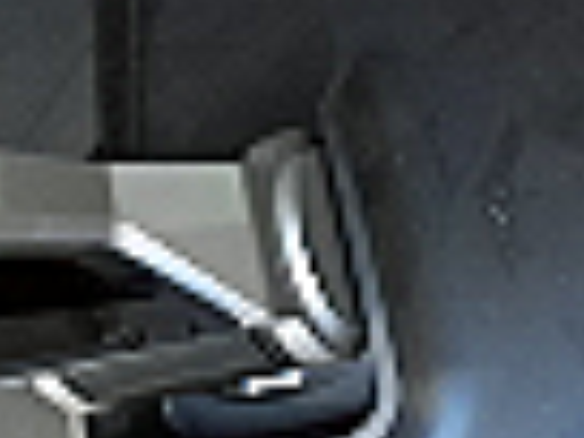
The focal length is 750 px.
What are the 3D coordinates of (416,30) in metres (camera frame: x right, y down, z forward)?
(0.074, -0.112, 0.433)

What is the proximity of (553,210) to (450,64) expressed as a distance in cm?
10.4

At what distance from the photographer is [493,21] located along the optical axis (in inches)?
16.11

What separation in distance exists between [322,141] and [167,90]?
0.185m

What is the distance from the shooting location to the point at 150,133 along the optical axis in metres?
0.554

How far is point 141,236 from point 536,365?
20.6 cm

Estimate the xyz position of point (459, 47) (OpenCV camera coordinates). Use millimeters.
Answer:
(96, -99, 417)

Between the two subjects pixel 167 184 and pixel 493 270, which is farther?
pixel 493 270

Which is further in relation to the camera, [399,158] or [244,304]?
[399,158]

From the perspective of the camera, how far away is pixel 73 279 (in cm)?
32.3

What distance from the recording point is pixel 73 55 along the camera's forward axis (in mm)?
568

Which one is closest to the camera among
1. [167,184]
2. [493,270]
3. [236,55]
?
[167,184]

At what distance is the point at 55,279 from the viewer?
0.326 meters

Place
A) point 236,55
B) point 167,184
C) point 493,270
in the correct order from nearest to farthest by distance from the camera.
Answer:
point 167,184
point 493,270
point 236,55

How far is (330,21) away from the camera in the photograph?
1.621ft

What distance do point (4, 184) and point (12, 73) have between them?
0.378m

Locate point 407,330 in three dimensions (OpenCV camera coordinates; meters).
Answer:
(0.064, 0.060, 0.408)

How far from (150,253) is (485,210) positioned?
184 millimetres

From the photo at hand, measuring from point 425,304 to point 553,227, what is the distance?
0.080 meters

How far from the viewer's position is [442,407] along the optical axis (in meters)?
0.393

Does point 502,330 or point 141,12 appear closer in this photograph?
point 502,330

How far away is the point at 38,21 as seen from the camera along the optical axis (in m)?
0.593

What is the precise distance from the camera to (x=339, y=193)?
40.0cm
